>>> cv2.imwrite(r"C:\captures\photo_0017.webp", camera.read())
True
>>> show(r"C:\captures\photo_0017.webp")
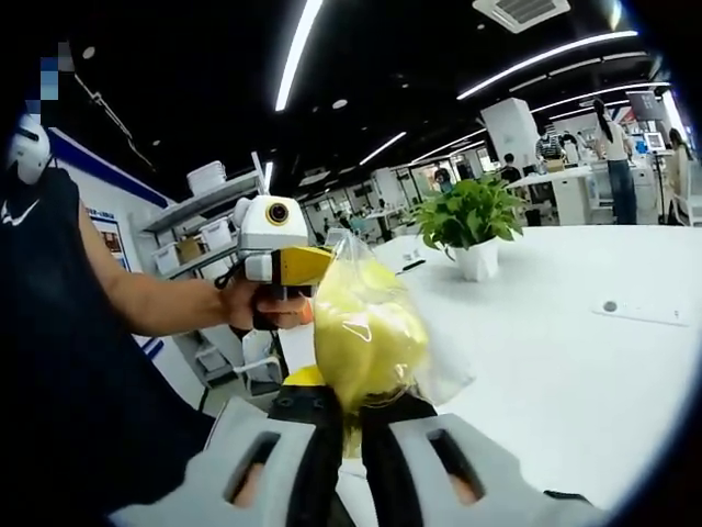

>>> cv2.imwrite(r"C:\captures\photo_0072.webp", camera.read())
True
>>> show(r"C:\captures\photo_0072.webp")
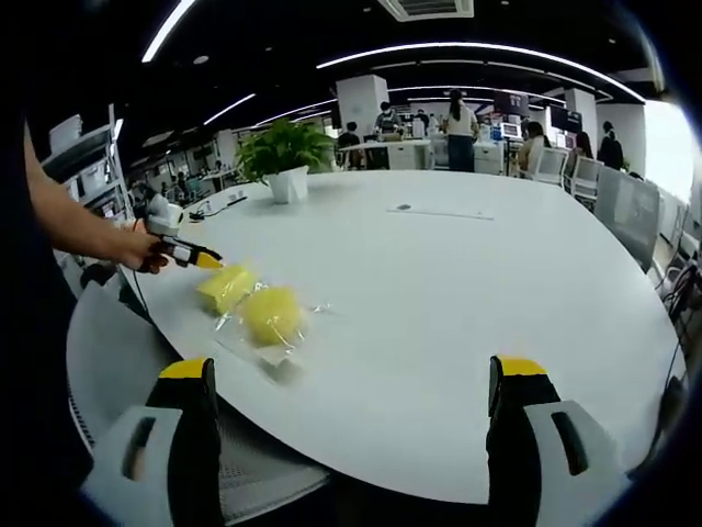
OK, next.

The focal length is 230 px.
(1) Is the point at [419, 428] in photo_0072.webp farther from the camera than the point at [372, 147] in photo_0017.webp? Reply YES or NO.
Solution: NO.
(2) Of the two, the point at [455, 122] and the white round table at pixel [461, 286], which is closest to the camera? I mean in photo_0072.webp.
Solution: The white round table at pixel [461, 286].
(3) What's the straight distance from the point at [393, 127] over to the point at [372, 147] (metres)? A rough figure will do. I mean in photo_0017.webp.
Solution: ~0.9 m.
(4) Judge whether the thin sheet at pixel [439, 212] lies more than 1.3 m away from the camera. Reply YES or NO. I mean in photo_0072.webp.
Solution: NO.
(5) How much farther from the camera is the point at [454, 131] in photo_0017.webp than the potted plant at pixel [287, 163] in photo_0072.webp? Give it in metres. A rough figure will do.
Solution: 4.2 m.
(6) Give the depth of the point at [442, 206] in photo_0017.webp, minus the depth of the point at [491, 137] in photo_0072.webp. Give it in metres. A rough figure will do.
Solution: -3.2 m.
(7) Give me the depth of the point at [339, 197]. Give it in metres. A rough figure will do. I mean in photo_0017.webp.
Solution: ~6.0 m.
